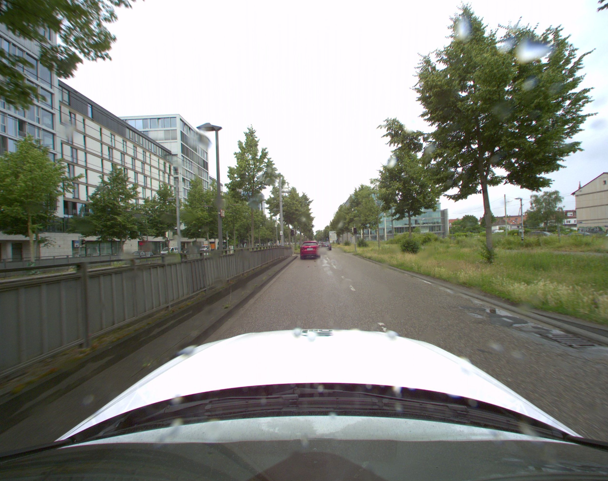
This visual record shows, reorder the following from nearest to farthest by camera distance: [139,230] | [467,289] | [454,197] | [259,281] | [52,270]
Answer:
[467,289], [259,281], [454,197], [52,270], [139,230]

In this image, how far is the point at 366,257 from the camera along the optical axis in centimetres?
1978

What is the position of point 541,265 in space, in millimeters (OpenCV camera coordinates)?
(10031, 1037, 9589)

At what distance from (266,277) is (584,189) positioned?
243ft

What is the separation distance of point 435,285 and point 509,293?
214cm

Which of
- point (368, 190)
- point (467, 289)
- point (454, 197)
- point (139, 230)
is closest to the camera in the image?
point (467, 289)

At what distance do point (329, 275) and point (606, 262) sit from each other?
11401mm

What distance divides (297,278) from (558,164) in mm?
12066

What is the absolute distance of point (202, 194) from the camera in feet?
99.1

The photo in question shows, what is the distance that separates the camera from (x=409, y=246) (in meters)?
20.4

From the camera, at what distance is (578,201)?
163ft

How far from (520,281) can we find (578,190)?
229 ft

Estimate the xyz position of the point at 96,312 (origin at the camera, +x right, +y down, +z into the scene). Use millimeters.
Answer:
(-2391, 819, 2761)

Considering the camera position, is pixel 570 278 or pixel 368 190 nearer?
pixel 570 278

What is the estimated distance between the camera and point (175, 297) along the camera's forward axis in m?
4.31

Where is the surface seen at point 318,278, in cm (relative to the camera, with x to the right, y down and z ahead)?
(61, 156, 968)

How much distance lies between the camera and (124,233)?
103ft

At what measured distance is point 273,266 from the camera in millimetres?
13330

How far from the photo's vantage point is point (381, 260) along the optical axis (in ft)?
51.2

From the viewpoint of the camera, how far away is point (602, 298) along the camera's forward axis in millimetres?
4675

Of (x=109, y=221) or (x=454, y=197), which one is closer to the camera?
(x=454, y=197)

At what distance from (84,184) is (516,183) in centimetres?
5750

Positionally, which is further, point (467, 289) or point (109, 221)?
point (109, 221)
